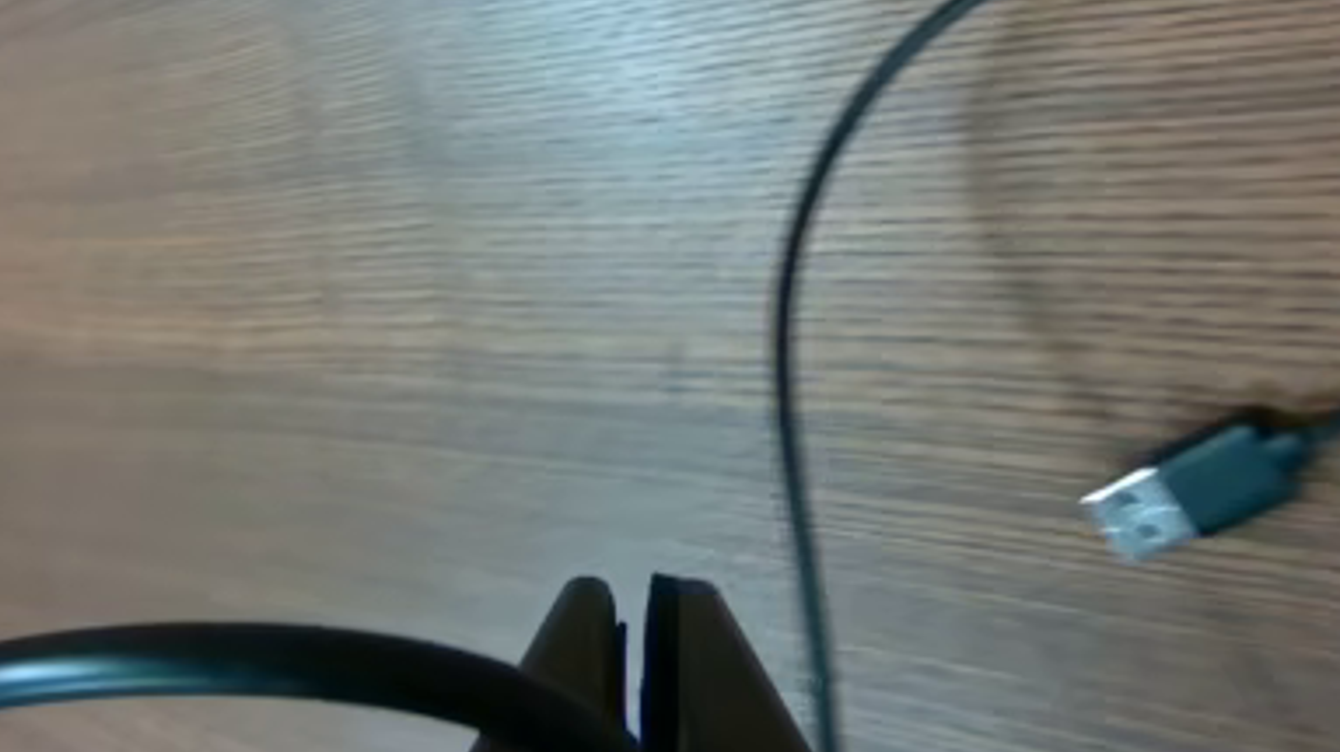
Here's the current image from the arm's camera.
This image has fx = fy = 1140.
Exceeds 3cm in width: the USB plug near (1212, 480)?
no
